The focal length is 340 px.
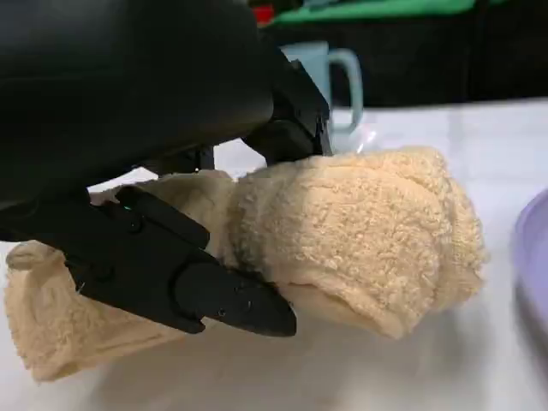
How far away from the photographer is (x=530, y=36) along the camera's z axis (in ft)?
1.96

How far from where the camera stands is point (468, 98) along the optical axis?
69.6 cm

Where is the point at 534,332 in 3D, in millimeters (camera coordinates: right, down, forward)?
(104, 51, 135)

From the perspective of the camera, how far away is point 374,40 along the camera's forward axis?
0.71 metres

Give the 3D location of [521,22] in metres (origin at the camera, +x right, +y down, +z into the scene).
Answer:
(0.432, -0.330, 0.595)

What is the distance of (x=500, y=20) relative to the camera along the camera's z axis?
1.991 ft

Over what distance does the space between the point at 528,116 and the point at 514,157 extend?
0.345 feet

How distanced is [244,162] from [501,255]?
275 mm

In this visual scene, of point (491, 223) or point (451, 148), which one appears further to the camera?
point (451, 148)

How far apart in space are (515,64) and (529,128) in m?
0.43

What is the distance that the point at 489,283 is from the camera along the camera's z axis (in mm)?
162

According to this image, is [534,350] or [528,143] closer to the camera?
[534,350]

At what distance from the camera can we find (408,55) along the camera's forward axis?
0.70m

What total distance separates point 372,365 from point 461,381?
32 millimetres

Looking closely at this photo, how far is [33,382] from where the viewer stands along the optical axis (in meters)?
0.17

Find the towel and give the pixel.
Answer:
(360, 241)

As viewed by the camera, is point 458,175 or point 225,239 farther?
point 458,175

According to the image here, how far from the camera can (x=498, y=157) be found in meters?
0.27
